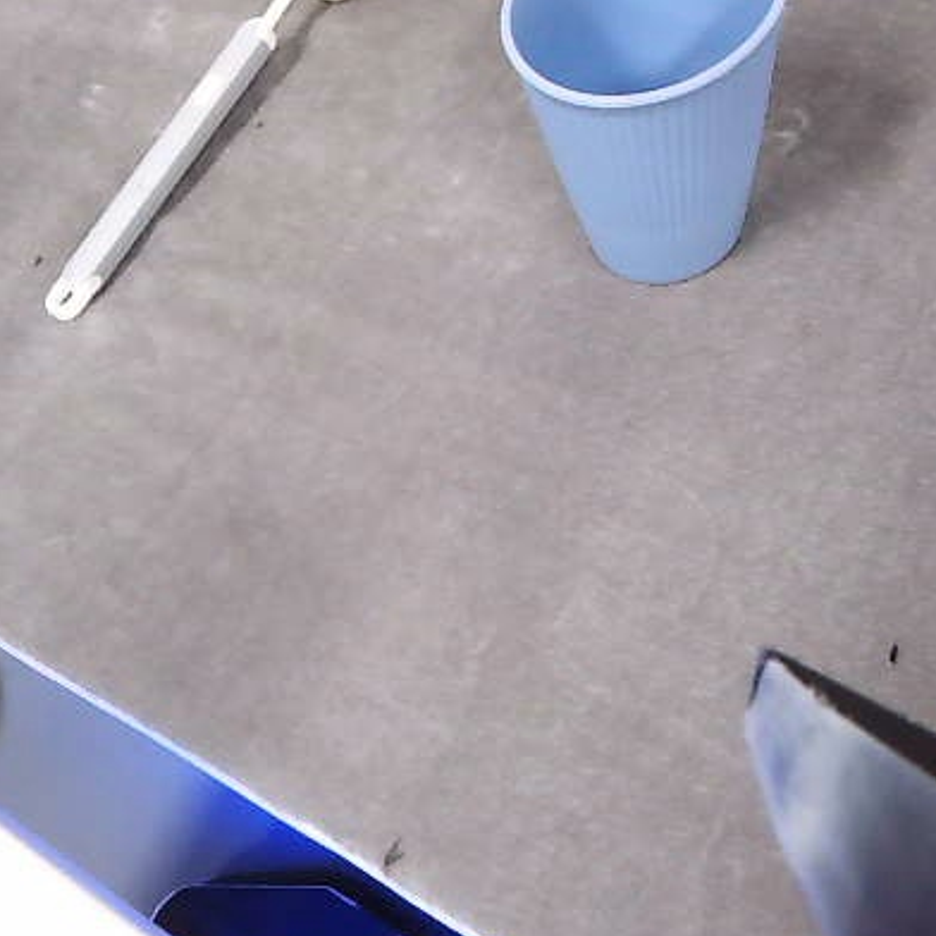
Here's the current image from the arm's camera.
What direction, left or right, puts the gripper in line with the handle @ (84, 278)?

left

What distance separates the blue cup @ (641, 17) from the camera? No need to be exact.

around 0.36 m

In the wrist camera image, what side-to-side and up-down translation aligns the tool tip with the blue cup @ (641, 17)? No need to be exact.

0.09 m right, then 0.08 m up

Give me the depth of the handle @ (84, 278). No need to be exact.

around 0.48 m

